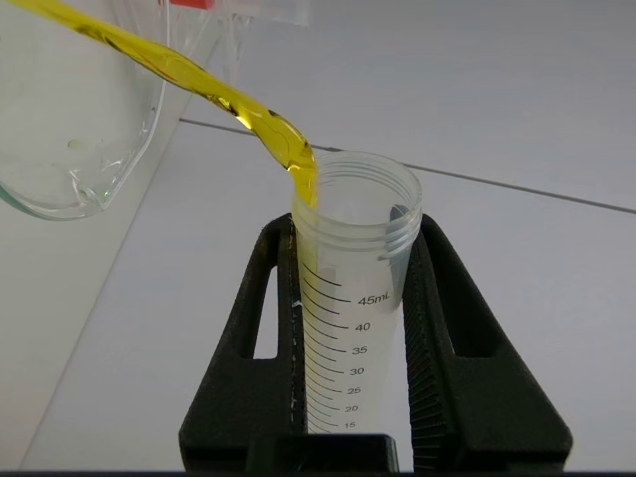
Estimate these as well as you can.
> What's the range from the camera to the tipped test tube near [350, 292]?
15.4 centimeters
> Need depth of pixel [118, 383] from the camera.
30.7 centimeters
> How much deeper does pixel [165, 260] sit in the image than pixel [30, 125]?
13.1 centimeters
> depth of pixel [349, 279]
15.1 centimeters
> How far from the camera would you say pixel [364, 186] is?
17.3 centimeters
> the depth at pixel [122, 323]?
32.8 centimeters
